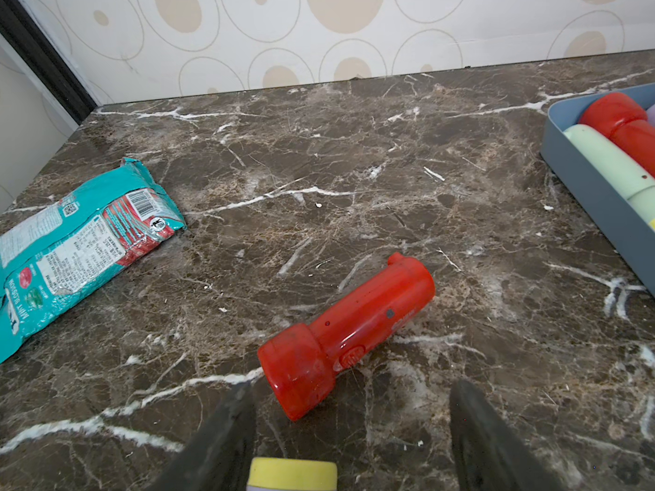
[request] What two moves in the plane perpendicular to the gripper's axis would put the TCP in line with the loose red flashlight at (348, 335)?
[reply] 2 millimeters to the left, 57 millimeters down
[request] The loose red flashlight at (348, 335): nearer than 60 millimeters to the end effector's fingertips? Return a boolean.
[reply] False
